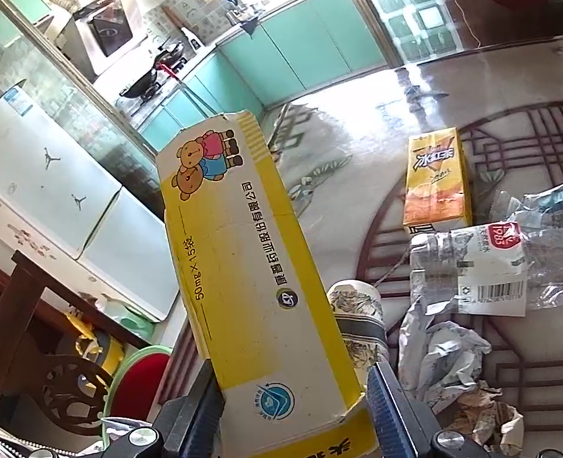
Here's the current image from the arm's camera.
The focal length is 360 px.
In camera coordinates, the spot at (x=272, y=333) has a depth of 0.108 m.
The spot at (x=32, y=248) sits 1.539 m from the camera.
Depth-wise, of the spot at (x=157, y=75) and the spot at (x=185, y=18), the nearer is the spot at (x=157, y=75).
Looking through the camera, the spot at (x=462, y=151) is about 0.330 m away.
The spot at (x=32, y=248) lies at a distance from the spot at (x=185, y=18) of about 2.522 m.
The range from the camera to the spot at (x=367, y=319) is 0.250 m.
